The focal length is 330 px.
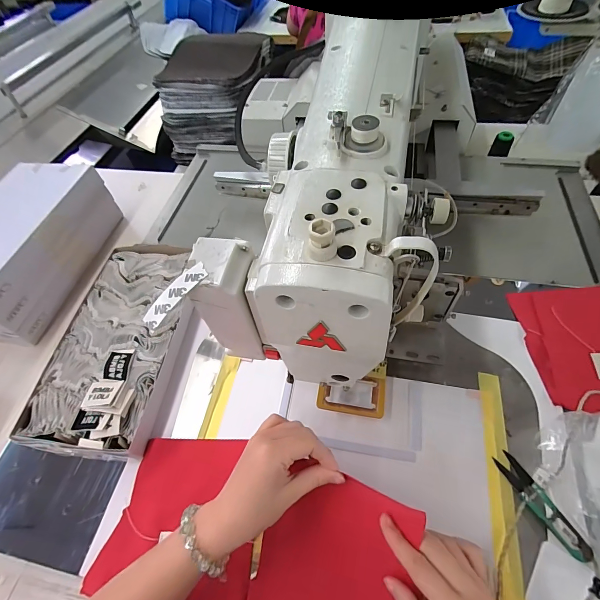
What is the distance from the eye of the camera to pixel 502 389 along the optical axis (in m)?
0.42

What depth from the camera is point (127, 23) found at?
1507 mm

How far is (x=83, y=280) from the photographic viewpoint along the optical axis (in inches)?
24.40

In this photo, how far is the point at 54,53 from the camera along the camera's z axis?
1288mm

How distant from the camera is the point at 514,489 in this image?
0.36 meters

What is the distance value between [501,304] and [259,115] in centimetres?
61.7

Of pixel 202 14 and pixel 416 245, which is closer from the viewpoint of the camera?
pixel 416 245

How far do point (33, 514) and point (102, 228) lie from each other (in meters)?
0.47

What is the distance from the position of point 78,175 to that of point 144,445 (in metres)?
0.48

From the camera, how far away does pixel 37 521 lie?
380mm

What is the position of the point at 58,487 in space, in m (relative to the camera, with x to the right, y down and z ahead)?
(-0.288, 0.224, 0.398)

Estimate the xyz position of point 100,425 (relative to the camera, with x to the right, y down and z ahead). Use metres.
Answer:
(-0.233, 0.146, 0.390)

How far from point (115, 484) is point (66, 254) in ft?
1.27

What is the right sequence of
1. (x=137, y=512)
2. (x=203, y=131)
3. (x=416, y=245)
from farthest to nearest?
(x=203, y=131)
(x=137, y=512)
(x=416, y=245)

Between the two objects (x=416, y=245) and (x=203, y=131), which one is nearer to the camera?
(x=416, y=245)

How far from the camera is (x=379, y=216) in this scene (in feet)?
0.80

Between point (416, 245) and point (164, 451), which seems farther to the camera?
point (164, 451)

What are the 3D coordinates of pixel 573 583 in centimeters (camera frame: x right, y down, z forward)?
(25.4, 26.3, 31.0)

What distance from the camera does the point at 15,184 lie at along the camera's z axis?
23.46 inches

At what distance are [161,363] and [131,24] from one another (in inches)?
71.08

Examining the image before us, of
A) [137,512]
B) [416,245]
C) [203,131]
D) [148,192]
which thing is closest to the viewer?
[416,245]

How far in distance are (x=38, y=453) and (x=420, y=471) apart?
46.6 cm

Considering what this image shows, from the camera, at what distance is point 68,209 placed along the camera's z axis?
561 mm
